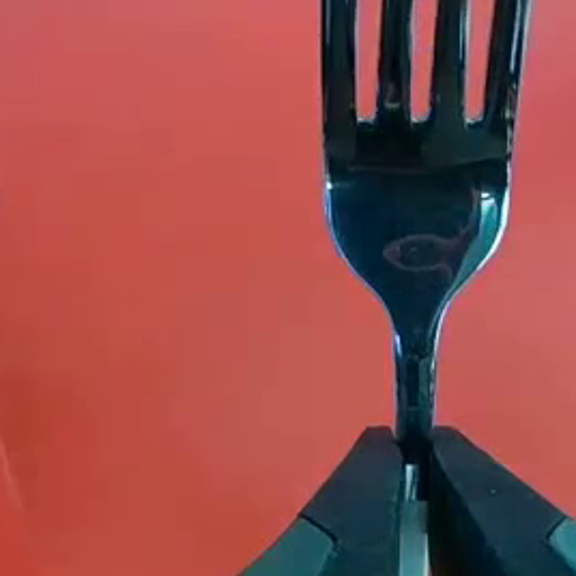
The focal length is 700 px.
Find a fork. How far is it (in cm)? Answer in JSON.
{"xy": [418, 170], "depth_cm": 9.5}
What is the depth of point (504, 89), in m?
0.09
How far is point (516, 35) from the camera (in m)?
0.09
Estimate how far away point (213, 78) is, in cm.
20.5
